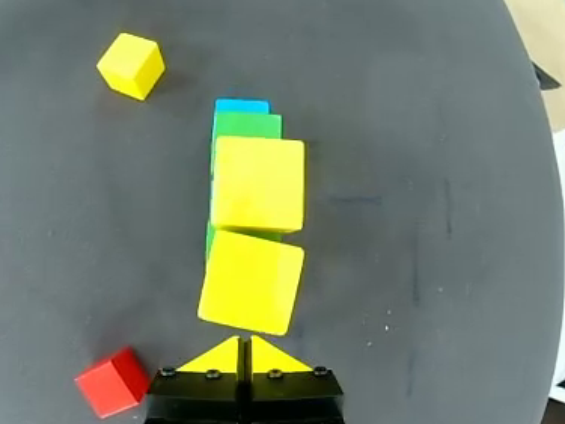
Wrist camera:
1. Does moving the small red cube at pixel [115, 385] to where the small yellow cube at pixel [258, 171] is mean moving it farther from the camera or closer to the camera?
closer
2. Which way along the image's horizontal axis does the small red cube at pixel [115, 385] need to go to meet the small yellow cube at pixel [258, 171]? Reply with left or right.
right
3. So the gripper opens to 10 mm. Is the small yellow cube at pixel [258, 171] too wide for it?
yes
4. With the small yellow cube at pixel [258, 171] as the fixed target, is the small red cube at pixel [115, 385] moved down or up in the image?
up
